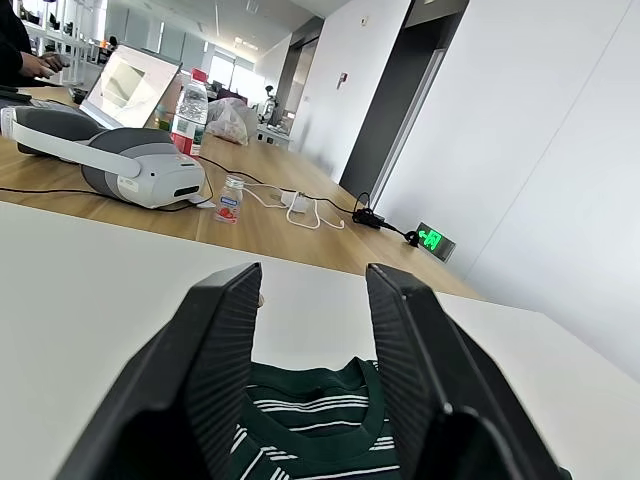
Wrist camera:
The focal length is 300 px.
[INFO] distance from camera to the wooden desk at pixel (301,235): 61.4 centimeters
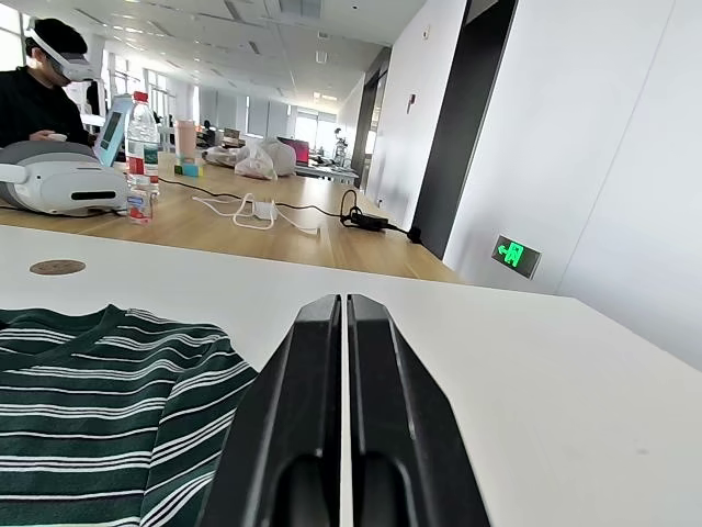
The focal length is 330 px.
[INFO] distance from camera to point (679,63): 96.3 centimeters
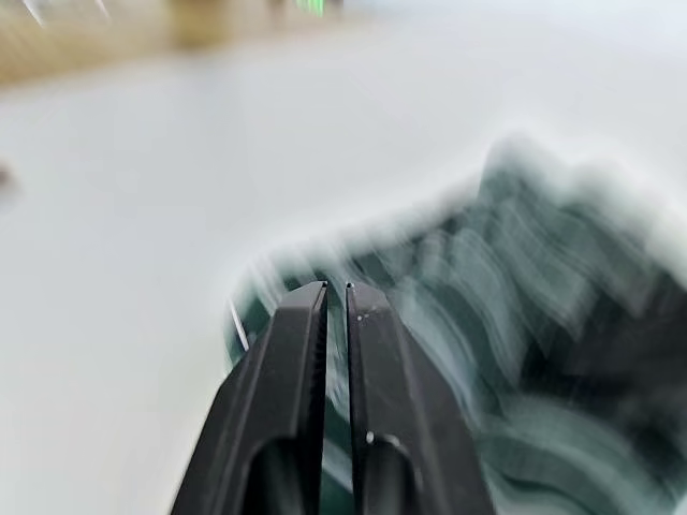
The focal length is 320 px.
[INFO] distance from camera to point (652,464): 11.4 centimeters
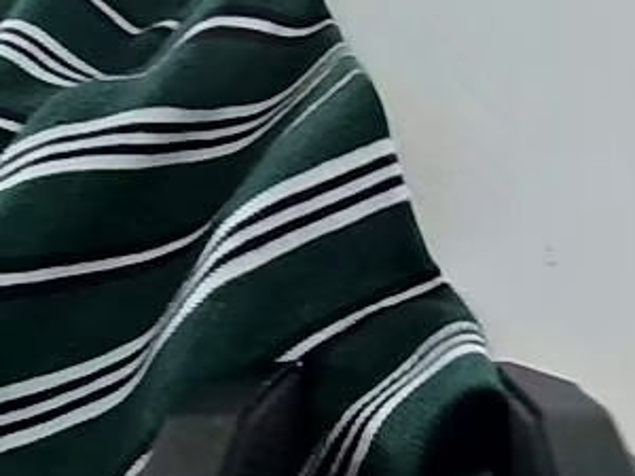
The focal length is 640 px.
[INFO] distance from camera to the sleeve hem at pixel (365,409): 8.7 centimeters
